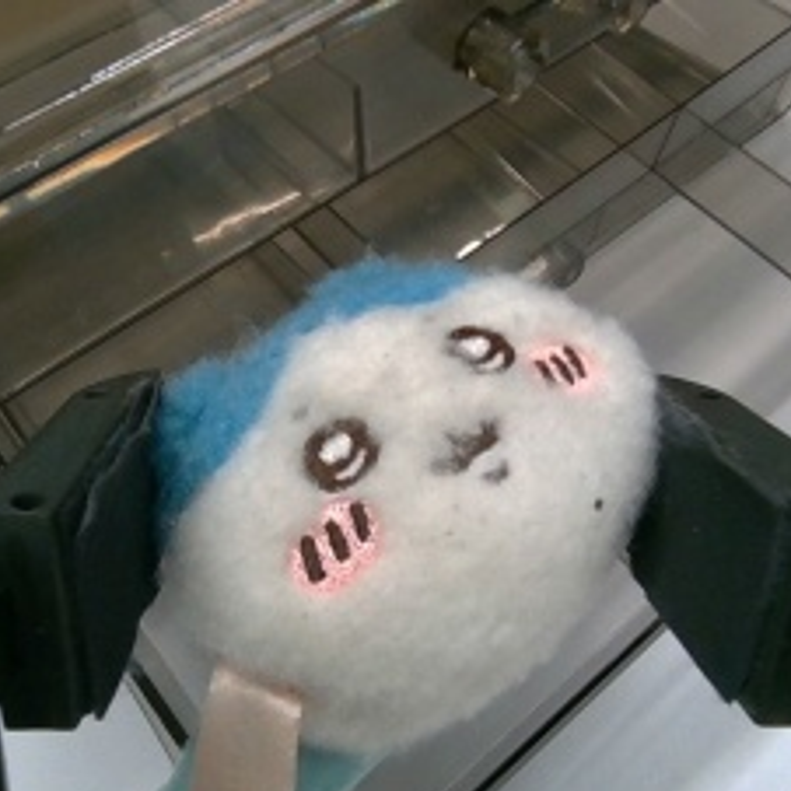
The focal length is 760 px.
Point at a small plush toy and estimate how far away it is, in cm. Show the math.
Position in the image: (407, 449)
Endpoints: (194, 633), (631, 341)
Size in the image = sqrt((631 - 194)^2 + (633 - 341)^2) = 526 px
True size ≈ 6.3 cm
Distance from the camera = focal length * true size / size in the image = 760 * 6.3 / 526 = 9.1 cm
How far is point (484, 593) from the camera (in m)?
0.078
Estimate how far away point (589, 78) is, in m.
0.233
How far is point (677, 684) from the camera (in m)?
0.150
